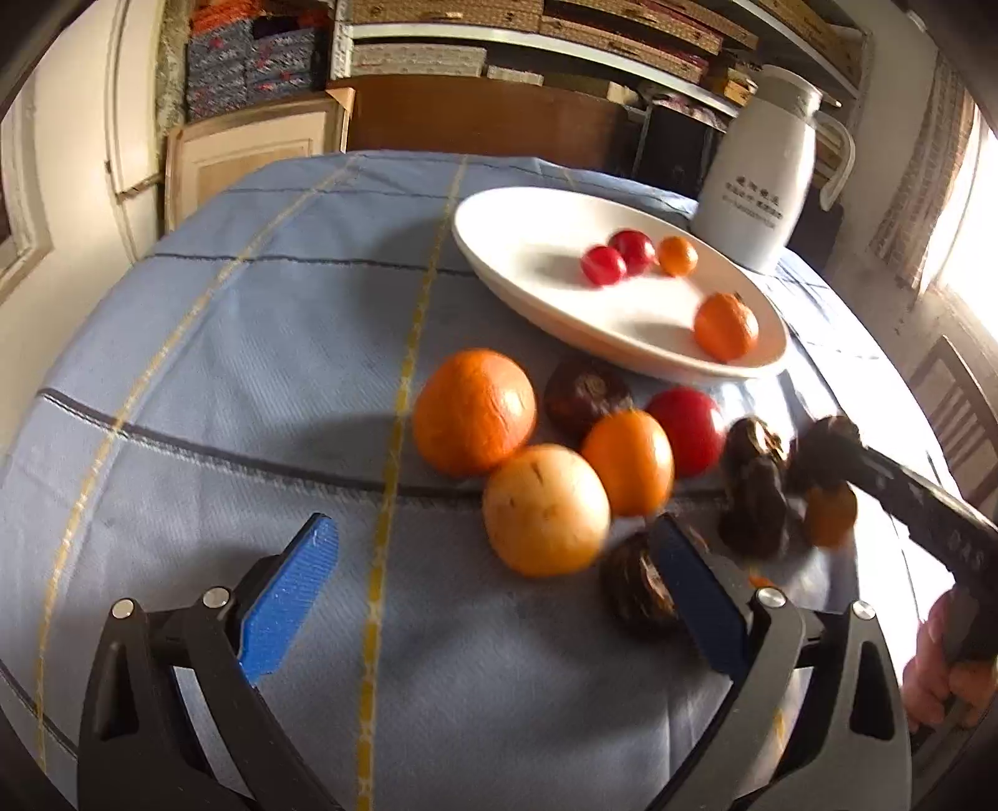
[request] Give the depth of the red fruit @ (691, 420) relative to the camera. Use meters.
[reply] around 0.144m
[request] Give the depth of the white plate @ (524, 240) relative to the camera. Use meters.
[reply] around 0.283m
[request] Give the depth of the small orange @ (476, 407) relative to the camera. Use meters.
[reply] around 0.122m
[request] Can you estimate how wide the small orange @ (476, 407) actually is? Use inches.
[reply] around 1.8in
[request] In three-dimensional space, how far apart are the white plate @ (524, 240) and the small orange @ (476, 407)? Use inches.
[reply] around 8.3in
